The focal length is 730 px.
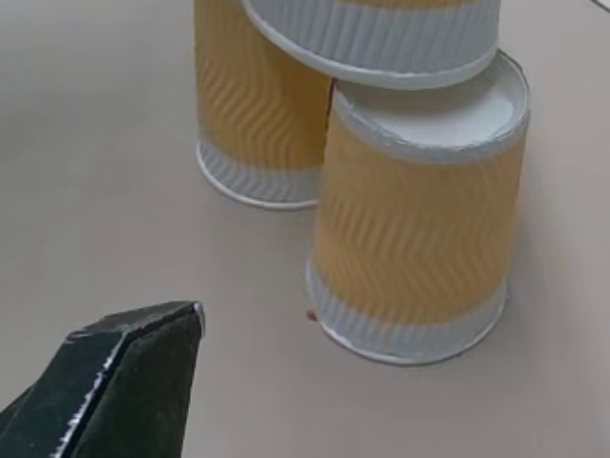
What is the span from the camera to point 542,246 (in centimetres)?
26.3

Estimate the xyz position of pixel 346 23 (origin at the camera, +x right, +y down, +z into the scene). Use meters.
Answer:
(0.010, -0.049, 0.180)

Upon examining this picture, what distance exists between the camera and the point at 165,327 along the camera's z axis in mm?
88

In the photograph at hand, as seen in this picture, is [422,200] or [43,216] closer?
[422,200]

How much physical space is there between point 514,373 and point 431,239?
2.43 inches

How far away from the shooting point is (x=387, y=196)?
7.69 inches

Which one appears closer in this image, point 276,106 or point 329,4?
point 329,4

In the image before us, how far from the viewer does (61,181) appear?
0.945ft

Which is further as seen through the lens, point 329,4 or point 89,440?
point 329,4

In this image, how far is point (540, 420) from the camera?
8.52 inches

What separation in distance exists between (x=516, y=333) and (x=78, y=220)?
161 mm

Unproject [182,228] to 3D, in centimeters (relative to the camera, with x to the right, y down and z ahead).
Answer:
(-4.4, 0.0, 27.2)

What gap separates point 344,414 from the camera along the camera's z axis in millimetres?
219

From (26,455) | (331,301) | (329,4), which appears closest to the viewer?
(26,455)

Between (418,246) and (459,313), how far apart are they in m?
0.033

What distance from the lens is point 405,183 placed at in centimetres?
19.1

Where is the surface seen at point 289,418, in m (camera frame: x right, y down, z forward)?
(-0.005, 0.058, 0.219)

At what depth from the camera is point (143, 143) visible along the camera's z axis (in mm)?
303

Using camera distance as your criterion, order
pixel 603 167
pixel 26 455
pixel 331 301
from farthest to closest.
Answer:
pixel 603 167 > pixel 331 301 > pixel 26 455

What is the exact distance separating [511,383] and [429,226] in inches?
2.60

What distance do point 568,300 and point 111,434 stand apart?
8.20 inches

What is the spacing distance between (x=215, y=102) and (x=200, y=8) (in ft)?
0.103

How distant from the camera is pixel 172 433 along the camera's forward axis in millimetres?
89
